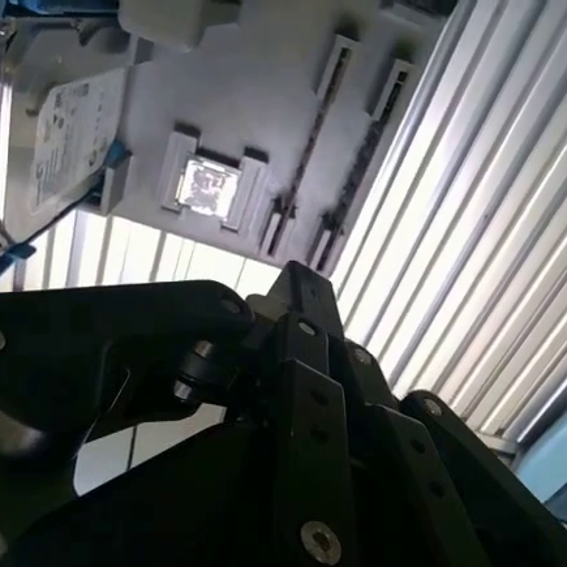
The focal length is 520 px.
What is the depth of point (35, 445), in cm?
6.9
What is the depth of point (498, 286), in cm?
39.3
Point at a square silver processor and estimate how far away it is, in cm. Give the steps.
Position in the image: (207, 185)
Edge pixels: (180, 178), (233, 196)
Size in pixels = √((233 - 180)² + (196 - 178)²) = 56 px
True size ≈ 3.6 cm
Distance from the camera = focal length · true size / size in pixels = 520 · 3.6 / 56 = 33.4 cm
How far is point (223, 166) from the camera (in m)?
0.333
